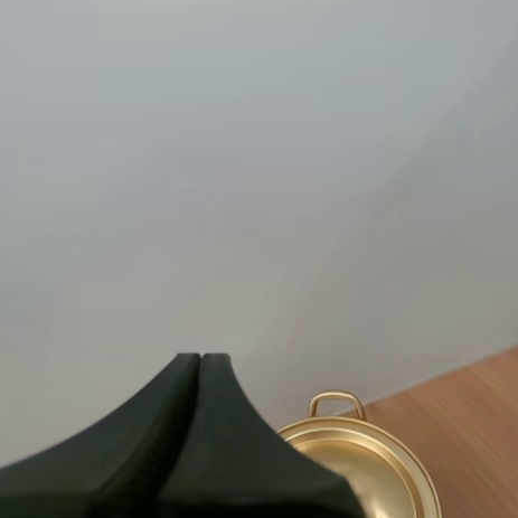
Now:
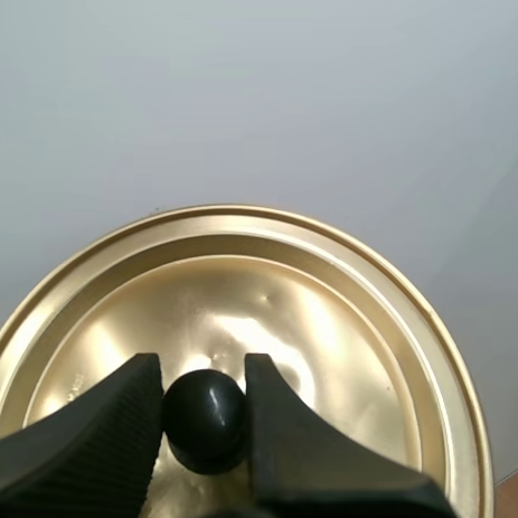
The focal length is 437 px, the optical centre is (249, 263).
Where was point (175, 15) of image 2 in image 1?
out of view
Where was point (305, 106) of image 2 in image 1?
out of view
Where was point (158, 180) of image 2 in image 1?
out of view
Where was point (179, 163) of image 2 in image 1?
out of view
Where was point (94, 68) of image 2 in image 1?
out of view
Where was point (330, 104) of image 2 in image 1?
out of view
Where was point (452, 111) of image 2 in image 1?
out of view
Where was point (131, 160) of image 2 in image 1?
out of view
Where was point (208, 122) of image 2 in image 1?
out of view
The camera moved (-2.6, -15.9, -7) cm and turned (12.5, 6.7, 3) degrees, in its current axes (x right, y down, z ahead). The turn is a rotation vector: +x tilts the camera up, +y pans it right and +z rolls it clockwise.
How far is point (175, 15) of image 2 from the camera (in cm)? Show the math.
In image 1: out of view, so can't triangulate
Depth ≈ 34.2 cm
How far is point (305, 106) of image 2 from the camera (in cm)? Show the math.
In image 1: out of view, so can't triangulate
Depth ≈ 40.3 cm
